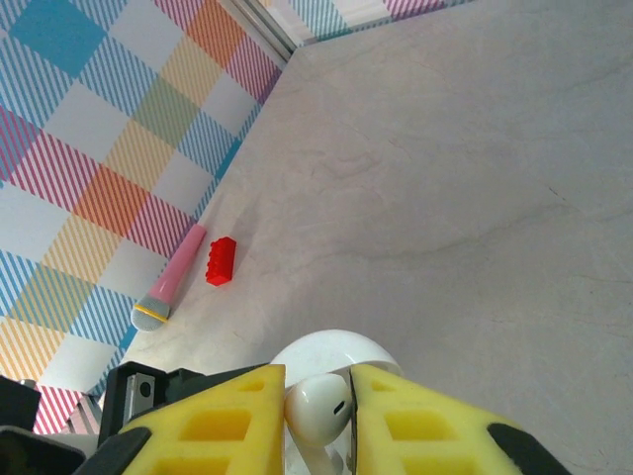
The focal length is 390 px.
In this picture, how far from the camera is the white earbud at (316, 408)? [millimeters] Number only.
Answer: 82
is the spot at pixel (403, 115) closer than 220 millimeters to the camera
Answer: No.
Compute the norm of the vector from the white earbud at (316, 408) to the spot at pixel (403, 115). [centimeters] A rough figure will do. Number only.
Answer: 44
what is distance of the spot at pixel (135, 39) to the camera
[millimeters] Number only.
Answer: 605
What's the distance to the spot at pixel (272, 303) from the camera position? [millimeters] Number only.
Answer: 458
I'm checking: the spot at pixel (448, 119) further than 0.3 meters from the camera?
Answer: Yes.
